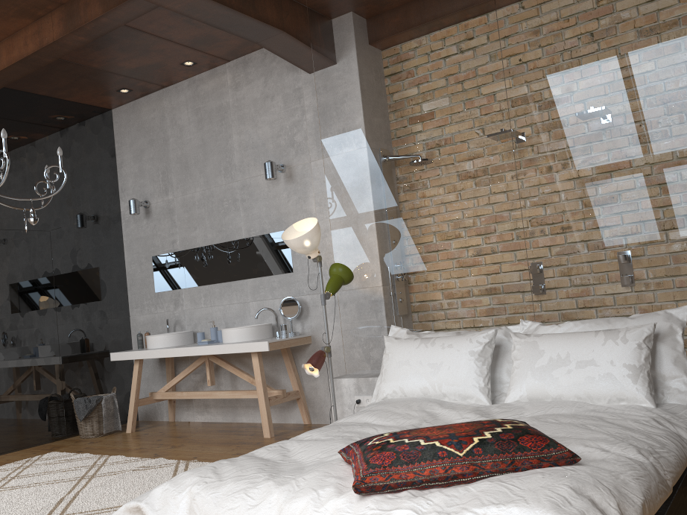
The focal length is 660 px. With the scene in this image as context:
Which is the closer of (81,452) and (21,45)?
(21,45)

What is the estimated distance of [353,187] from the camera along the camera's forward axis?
4661 mm

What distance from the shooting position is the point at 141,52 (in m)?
5.79

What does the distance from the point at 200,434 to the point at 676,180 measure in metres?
4.22

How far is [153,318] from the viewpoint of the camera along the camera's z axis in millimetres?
6833

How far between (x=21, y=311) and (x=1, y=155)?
1455mm

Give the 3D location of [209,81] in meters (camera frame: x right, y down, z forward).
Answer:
(-1.28, -1.69, 6.35)

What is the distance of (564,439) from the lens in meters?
2.43

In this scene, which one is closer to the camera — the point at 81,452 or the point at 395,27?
the point at 395,27

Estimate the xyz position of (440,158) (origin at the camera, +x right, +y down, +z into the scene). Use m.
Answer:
(0.63, -0.64, 4.27)

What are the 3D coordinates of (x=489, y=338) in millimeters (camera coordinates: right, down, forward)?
(792, 441, 3588)

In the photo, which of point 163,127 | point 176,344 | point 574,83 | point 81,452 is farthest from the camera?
point 163,127

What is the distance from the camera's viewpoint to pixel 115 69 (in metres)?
6.11

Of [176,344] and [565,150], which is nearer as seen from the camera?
[565,150]

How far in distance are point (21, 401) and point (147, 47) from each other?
11.0 feet

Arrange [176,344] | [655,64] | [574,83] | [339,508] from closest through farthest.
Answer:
[339,508], [655,64], [574,83], [176,344]

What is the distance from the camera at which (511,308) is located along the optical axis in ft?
13.2

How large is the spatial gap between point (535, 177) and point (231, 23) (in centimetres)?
242

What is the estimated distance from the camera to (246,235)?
6.10m

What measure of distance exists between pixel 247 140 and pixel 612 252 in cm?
355

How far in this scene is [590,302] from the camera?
375cm

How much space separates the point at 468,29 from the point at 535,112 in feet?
2.35

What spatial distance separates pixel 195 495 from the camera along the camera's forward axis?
242cm
